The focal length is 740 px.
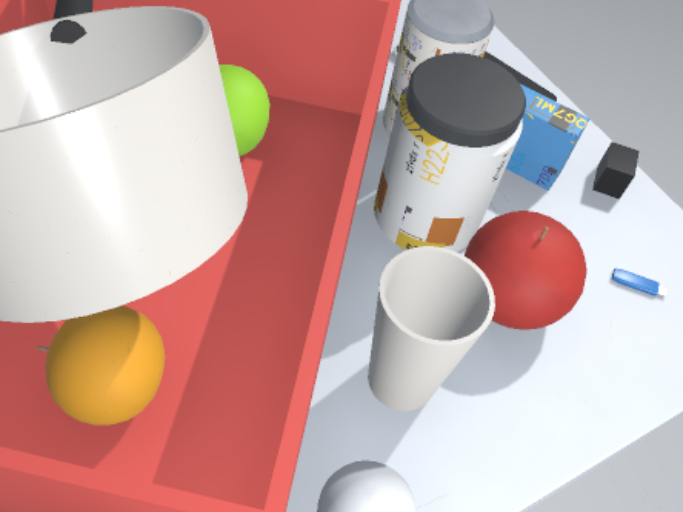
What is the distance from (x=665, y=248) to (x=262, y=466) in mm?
368

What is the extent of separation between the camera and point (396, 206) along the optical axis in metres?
0.537

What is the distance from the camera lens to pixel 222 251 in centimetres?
54.5

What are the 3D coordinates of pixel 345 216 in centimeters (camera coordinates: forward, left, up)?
(42.8, -0.2, 2.3)

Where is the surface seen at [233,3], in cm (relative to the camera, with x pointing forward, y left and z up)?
(57.6, 8.6, 19.9)

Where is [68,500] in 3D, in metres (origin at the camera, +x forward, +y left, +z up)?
(0.347, 0.130, -0.117)

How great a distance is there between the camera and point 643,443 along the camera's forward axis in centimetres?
147.2

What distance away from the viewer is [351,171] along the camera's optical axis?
0.449 metres

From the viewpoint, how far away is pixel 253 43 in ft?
1.982

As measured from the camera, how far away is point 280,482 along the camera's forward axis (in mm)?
335

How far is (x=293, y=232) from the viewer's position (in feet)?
1.846

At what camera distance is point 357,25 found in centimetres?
57.2

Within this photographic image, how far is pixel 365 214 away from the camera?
58.5cm
